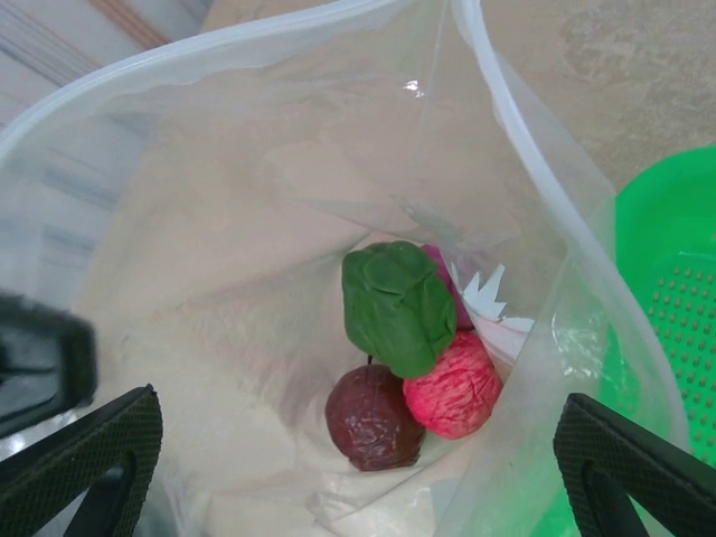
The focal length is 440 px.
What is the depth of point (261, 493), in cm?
40.0
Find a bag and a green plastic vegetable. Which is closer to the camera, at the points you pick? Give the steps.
Bag: pixel (284, 142), depth ≈ 48.3 cm
Green plastic vegetable: pixel (398, 307), depth ≈ 28.3 cm
Compare the depths: 28.3 < 48.3
Answer: green plastic vegetable
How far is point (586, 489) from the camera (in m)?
0.081
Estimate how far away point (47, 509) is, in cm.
6.2
